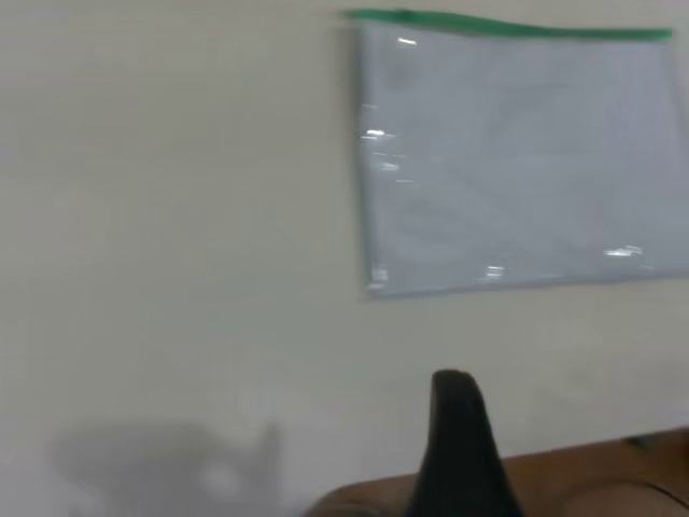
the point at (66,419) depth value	43 centimetres
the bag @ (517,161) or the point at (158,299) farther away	The bag @ (517,161)
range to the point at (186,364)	45 centimetres
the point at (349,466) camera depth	46 centimetres
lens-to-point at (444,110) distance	55 centimetres
